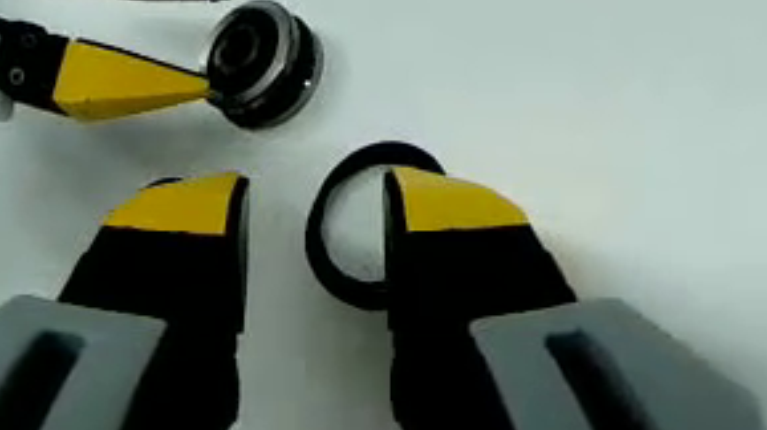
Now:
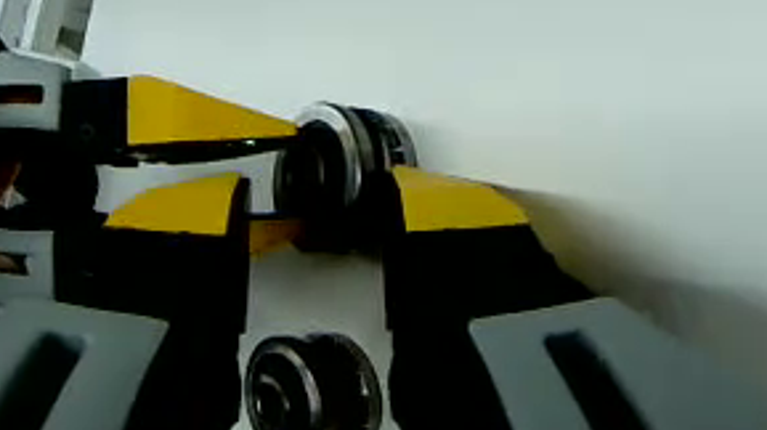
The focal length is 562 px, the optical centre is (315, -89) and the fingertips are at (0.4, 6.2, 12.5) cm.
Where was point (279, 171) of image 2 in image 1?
[216, 38]
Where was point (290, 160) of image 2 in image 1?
[228, 33]
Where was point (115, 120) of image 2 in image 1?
out of view
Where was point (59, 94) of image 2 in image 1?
out of view
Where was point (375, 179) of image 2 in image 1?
[302, 66]
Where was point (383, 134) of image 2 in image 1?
[310, 41]
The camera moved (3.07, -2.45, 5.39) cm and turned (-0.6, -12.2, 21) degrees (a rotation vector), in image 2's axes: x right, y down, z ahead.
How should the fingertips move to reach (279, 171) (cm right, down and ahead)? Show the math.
Match in image 1: (216, 38)
Lens distortion: too large to triangulate
Estimated depth ~ 14.1 cm
Right of the camera ~ -1.0 cm
Down from the camera ~ 7.0 cm
From the fingertips = (right, down, depth) - fingertips = (-1.0, 7.0, 14.1) - (0.4, 6.2, 12.5) = (-1.4, 0.8, 1.6) cm
Between the fingers? no
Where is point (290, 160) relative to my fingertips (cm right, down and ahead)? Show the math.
Match in image 1: (228, 33)
Lens distortion: too large to triangulate
Estimated depth ~ 13.8 cm
Right of the camera ~ -0.7 cm
Down from the camera ~ 6.6 cm
From the fingertips = (right, down, depth) - fingertips = (-0.7, 6.6, 13.8) - (0.4, 6.2, 12.5) = (-1.1, 0.4, 1.3) cm
Between the fingers? maybe
